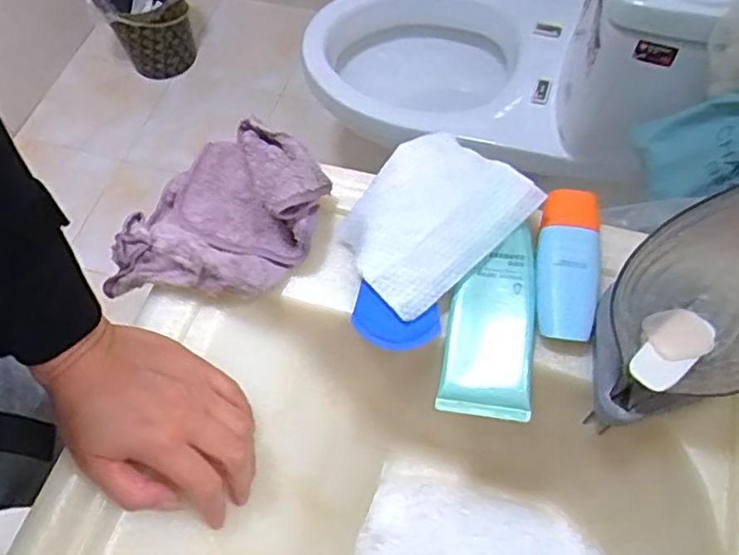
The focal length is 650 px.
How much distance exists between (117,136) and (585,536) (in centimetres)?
170.7

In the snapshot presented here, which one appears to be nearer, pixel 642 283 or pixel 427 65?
pixel 642 283

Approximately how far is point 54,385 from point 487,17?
1093 millimetres

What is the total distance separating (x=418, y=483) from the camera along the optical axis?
0.528 metres

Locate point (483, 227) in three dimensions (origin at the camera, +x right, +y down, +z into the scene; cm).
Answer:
(7.7, -3.4, 43.7)

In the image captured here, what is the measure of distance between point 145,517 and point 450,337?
0.226 meters

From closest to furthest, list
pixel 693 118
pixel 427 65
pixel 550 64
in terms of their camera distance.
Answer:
pixel 693 118, pixel 550 64, pixel 427 65

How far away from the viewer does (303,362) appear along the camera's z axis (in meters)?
0.488

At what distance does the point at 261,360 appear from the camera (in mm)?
469

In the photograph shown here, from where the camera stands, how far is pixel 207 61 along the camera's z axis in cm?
174.9

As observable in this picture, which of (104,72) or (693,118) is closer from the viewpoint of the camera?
(693,118)

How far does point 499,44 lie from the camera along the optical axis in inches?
49.55

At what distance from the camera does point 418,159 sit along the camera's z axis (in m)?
0.458

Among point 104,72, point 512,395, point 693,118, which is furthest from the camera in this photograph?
point 104,72

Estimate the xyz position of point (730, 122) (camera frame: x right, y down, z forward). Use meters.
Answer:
(0.379, -0.163, 0.681)

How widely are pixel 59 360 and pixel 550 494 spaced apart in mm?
370

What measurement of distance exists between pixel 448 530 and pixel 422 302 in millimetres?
198

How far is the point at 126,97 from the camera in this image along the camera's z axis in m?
1.792

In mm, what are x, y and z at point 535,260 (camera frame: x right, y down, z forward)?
(113, -12, 439)

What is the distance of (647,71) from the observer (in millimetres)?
869

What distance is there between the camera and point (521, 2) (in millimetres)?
1170

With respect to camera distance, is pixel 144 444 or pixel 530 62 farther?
pixel 530 62

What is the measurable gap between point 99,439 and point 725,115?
26.37 inches
